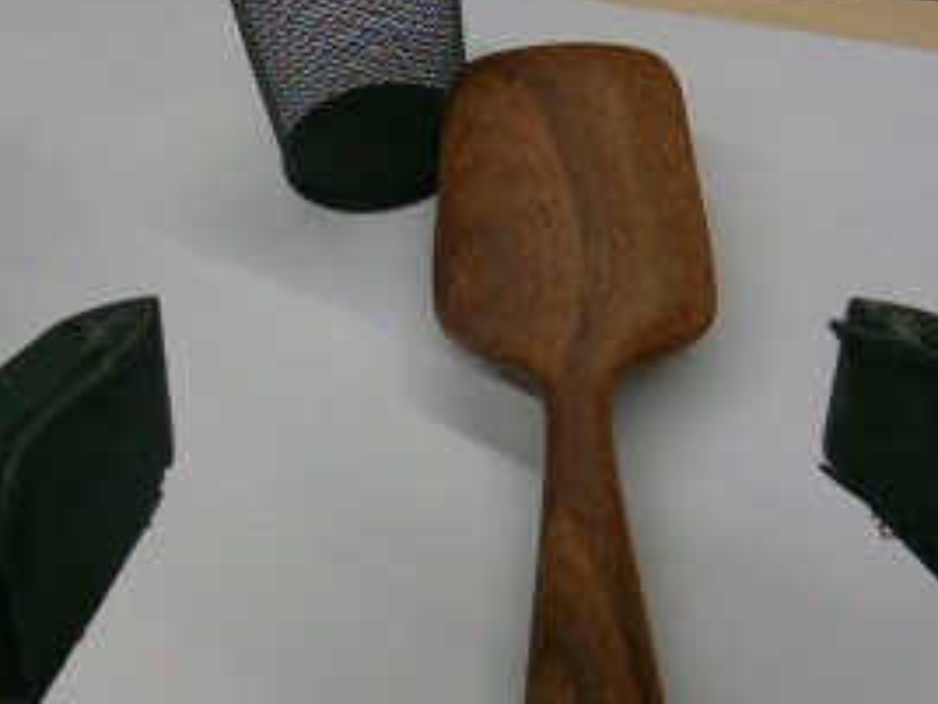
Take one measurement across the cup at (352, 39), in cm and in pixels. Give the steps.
Real span ≈ 7.5 cm
Edges: (245, 43), (459, 37)
Span in pixels = sqrt((459 - 245)^2 + (43 - 37)^2) = 214 px
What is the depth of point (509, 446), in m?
0.22
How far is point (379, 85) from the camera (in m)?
0.27
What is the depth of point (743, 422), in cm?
21.8
